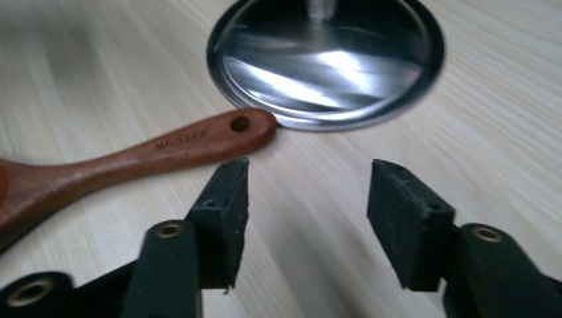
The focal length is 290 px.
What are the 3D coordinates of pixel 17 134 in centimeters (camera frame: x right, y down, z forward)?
(-15.5, -1.4, 16.9)

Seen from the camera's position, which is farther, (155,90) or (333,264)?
(155,90)

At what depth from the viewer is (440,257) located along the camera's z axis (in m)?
0.07

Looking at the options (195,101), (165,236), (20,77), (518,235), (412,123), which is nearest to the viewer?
(165,236)

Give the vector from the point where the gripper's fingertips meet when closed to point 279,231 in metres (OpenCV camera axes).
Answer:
(-0.010, 0.025, 0.013)

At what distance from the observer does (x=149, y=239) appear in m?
0.06

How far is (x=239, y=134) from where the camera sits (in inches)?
5.42

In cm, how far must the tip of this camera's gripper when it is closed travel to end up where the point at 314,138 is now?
4.1

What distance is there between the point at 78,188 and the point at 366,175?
0.13 metres

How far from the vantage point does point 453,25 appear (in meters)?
0.18

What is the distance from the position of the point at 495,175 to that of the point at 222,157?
0.13 metres

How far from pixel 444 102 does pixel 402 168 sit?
0.292 ft

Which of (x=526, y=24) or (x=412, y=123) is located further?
(x=526, y=24)

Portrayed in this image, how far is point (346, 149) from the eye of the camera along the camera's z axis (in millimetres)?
144

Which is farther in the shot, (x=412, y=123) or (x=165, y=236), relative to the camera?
(x=412, y=123)

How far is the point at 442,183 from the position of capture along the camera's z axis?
130 millimetres

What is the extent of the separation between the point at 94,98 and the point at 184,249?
16.3cm

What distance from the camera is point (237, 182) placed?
8.1 cm

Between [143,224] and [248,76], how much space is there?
0.10 metres

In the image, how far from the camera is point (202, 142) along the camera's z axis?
0.14 m

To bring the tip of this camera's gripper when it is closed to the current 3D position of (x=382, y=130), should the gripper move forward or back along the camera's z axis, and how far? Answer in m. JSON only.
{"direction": "forward", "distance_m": 0.035}

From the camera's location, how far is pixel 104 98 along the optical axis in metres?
0.18

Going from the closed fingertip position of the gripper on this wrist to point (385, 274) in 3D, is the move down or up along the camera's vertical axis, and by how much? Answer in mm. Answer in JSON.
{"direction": "down", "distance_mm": 39}

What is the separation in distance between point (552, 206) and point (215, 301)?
14.5cm

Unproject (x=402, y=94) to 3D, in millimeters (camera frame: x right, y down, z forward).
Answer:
(66, -35, 156)

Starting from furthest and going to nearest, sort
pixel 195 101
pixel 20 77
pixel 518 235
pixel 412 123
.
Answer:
pixel 20 77, pixel 195 101, pixel 412 123, pixel 518 235

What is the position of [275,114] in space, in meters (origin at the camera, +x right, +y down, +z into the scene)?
(-0.003, -0.024, 0.156)
